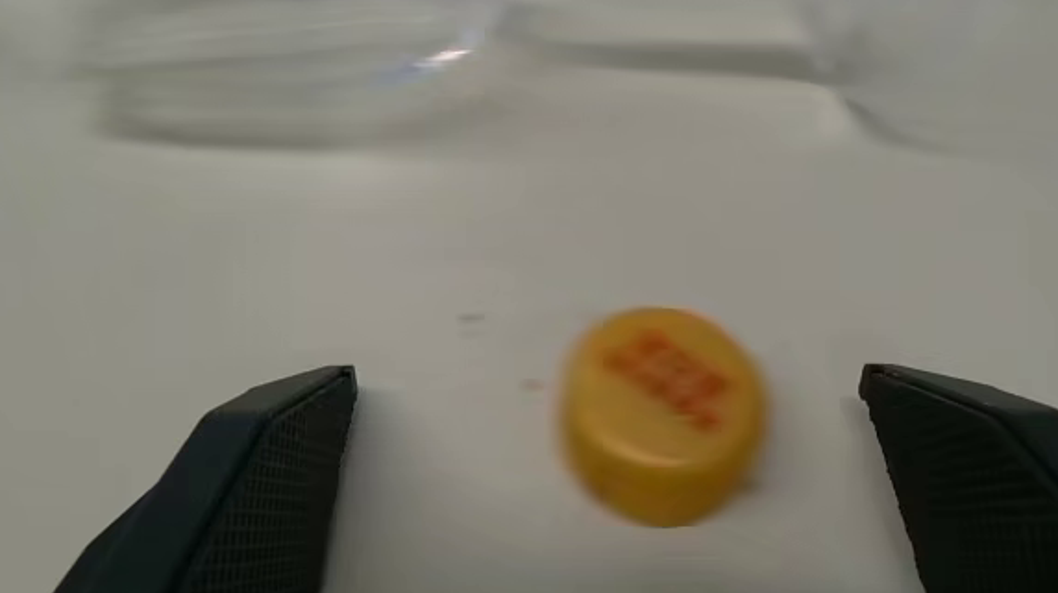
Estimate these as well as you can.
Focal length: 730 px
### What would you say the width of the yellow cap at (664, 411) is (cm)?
Something like 2.6 cm.

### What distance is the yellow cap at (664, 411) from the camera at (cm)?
9.1 cm from the camera.

